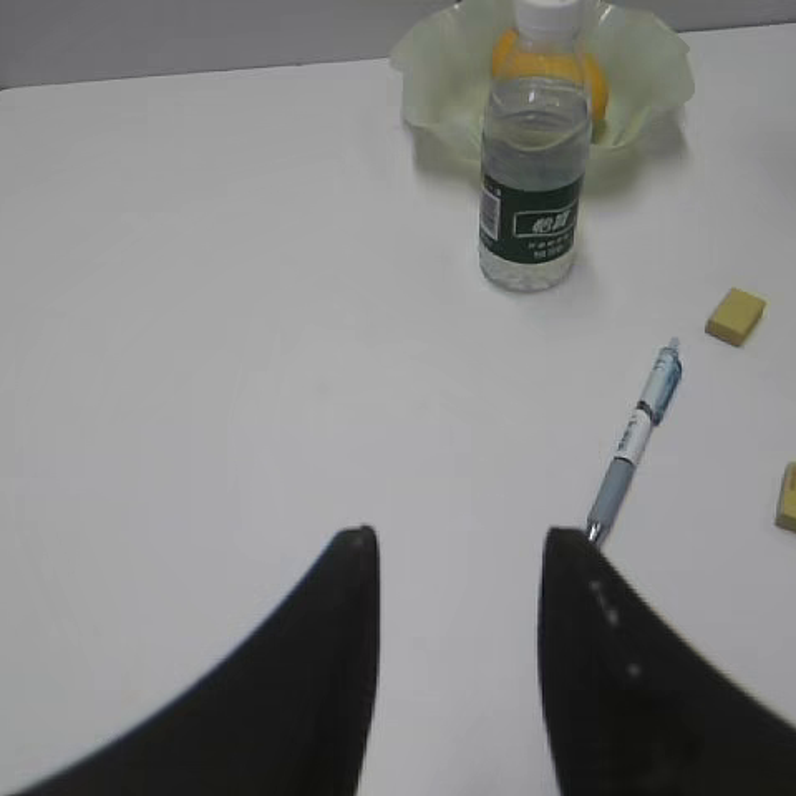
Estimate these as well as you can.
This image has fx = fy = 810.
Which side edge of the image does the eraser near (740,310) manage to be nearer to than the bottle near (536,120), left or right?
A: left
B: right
B: right

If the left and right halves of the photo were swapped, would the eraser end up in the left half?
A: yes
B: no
A: yes

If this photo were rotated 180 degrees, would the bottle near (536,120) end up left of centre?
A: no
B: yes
B: yes

